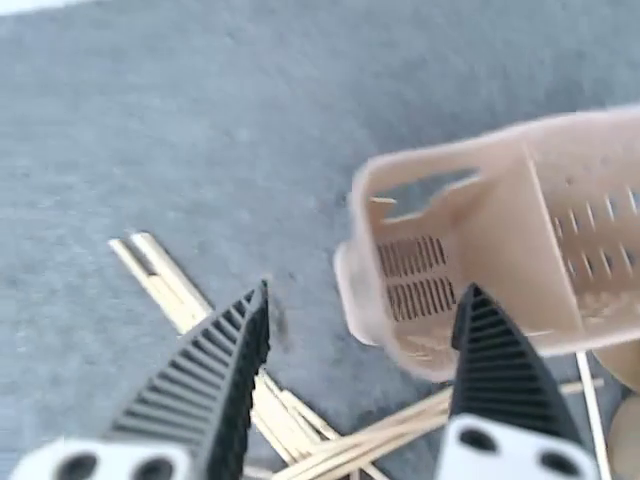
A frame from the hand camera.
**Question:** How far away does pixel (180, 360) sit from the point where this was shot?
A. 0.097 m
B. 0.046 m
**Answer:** A

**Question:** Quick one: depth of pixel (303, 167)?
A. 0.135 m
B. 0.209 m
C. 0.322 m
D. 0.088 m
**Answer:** C

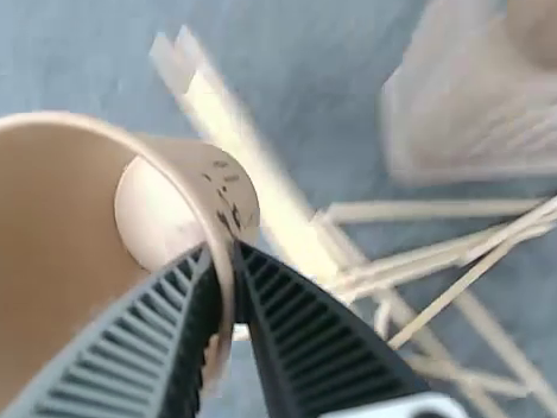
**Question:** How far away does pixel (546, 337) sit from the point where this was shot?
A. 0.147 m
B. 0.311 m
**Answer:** B

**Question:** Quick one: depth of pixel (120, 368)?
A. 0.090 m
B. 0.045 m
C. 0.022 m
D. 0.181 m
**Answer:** A

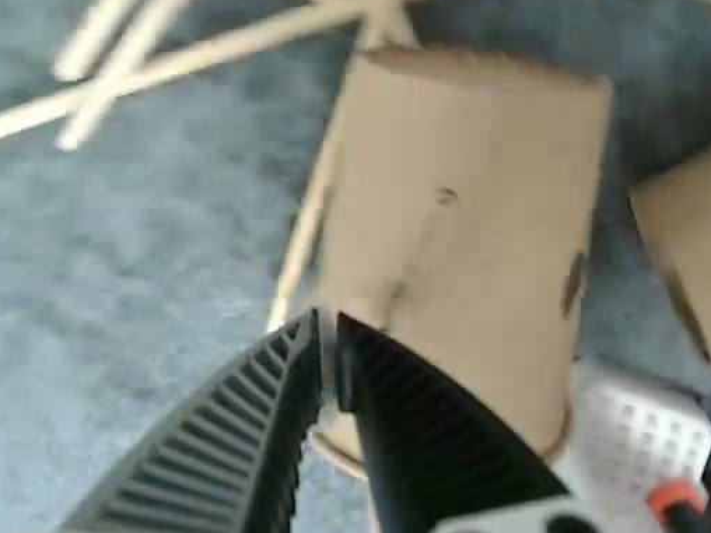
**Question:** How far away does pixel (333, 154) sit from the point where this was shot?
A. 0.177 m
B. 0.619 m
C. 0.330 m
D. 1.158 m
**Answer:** A

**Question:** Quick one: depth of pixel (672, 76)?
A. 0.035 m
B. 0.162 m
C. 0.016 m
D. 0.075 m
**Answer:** B

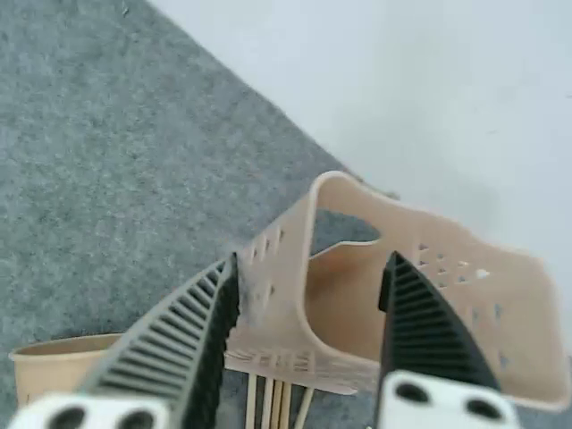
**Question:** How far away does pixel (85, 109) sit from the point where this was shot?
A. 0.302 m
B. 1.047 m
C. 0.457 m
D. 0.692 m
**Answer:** A

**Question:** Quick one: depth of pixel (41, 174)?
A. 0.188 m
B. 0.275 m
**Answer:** B

